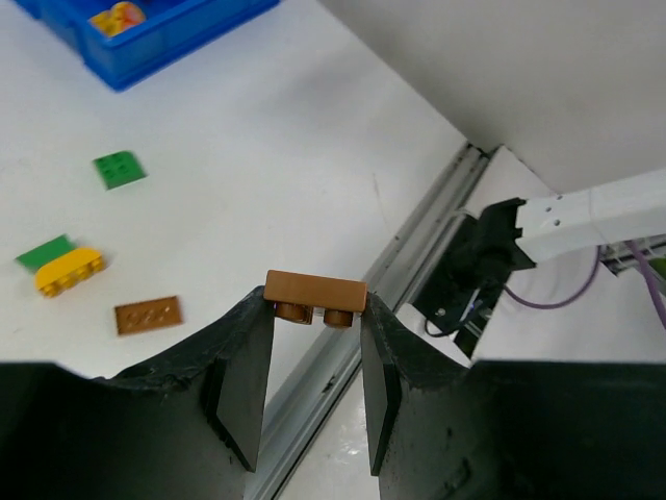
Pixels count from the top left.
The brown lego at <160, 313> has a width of 3.1 cm.
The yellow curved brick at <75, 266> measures 3.2 cm across.
